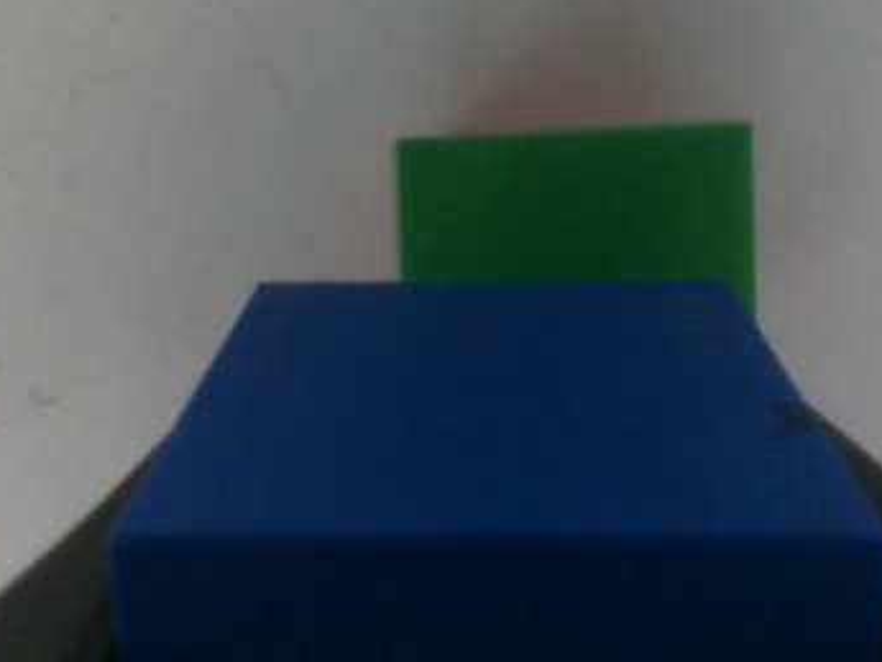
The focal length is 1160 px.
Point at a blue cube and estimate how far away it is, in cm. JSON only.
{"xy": [507, 466], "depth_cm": 10.7}
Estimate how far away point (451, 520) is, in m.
0.097
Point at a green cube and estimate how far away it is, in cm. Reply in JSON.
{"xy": [579, 203], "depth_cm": 16.7}
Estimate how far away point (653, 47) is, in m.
0.257
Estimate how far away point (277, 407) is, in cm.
11.8
